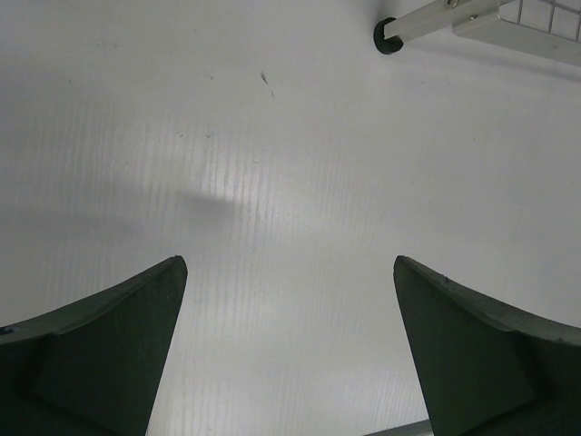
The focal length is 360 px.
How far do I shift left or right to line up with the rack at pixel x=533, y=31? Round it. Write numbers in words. Fifteen centimetres right
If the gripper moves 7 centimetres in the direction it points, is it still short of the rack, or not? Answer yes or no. Yes
